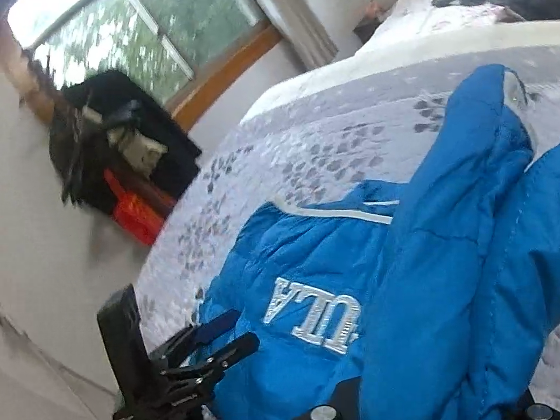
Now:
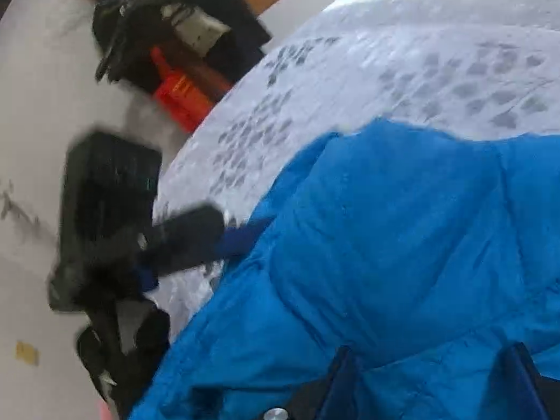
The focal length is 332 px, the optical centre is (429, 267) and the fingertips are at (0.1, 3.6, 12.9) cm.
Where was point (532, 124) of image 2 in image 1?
[373, 174]
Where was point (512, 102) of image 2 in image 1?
[363, 163]
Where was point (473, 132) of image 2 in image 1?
[338, 191]
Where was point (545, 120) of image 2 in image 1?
[381, 168]
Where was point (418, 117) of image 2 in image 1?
[307, 192]
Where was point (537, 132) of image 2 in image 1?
[375, 177]
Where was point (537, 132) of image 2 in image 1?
[375, 178]
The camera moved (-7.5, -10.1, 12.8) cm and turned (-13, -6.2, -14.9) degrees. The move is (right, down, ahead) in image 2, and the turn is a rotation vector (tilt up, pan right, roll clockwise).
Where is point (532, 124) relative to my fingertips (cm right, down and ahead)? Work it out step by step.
In image 1: (373, 174)
Lens distortion: too large to triangulate
Depth by eye: about 26.5 cm
Right of the camera: about 9.2 cm
Down from the camera: about -12.7 cm
Offset = (right, down, depth) - fingertips = (9.2, -12.7, 26.5) - (0.1, 3.6, 12.9) = (9.1, -16.3, 13.6) cm
Would the fingertips close on that exact spot? no
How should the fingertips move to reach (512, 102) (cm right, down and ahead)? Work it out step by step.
In image 1: (363, 163)
Lens distortion: too large to triangulate
Depth by eye: about 28.3 cm
Right of the camera: about 8.0 cm
Down from the camera: about -15.8 cm
Offset = (right, down, depth) - fingertips = (8.0, -15.8, 28.3) - (0.1, 3.6, 12.9) = (7.9, -19.4, 15.4) cm
Would the fingertips close on that exact spot? no
